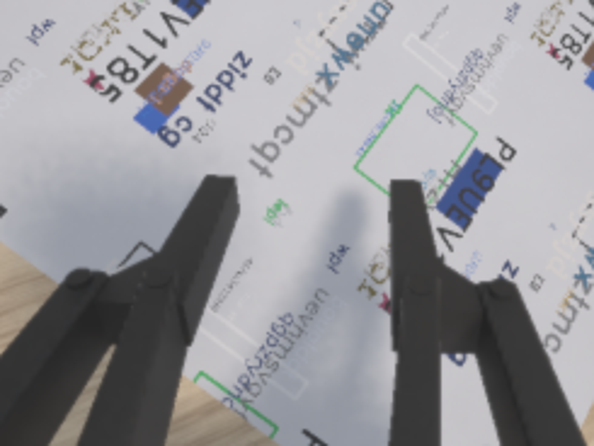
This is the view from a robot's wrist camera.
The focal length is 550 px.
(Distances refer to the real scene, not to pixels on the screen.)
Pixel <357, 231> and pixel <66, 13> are 11.5 cm apart.
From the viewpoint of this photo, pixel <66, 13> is 17.6 cm away.
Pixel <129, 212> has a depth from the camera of 17.3 cm.
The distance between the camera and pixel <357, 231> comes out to 18.1 cm.
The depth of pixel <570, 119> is 19.3 cm.
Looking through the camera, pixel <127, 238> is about 17.3 cm away.
